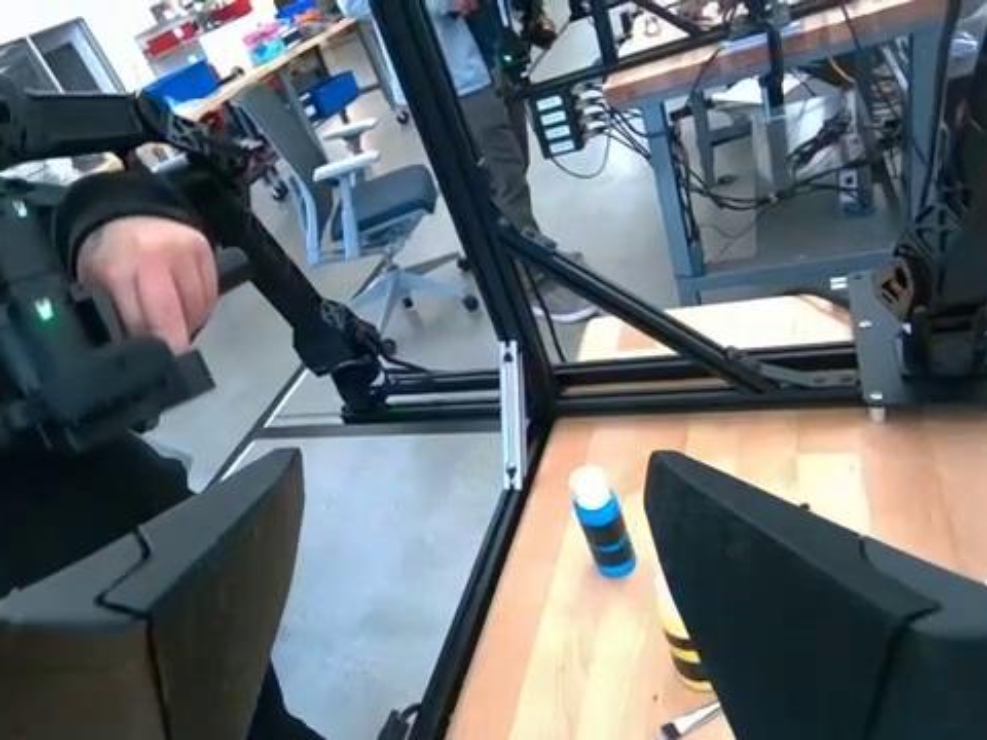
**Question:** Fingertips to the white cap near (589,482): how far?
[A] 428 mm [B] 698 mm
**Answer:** [A]

